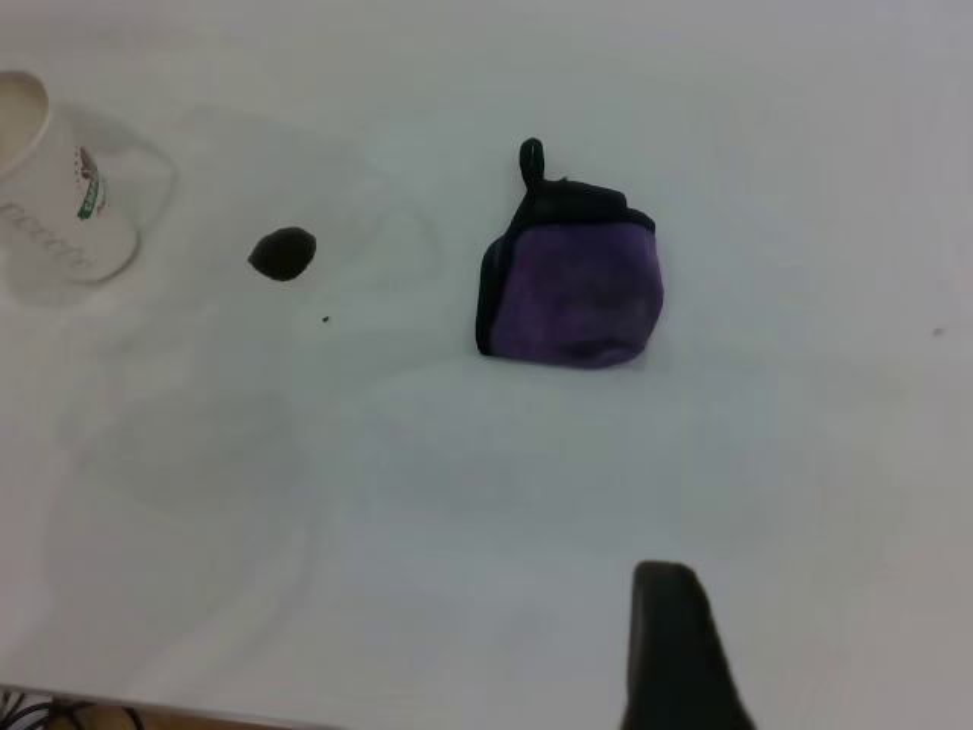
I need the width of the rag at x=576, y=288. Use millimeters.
114 mm

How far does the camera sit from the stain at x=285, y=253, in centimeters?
61.9 cm

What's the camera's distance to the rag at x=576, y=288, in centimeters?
56.2 cm

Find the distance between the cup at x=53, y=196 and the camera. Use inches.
22.0 in

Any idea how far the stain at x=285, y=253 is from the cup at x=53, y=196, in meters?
0.141 m

